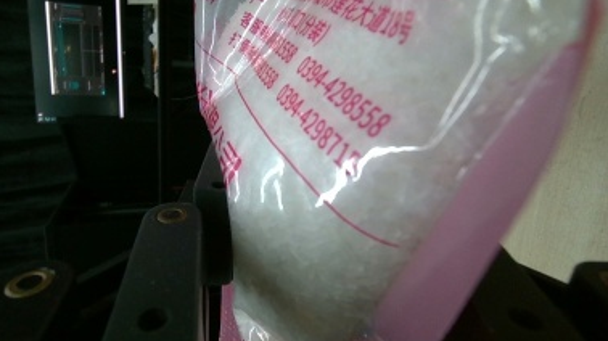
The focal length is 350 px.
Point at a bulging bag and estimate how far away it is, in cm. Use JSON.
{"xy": [386, 78], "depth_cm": 6.5}
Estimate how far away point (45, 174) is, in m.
2.74
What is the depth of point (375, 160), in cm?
6.3
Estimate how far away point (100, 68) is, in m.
2.13
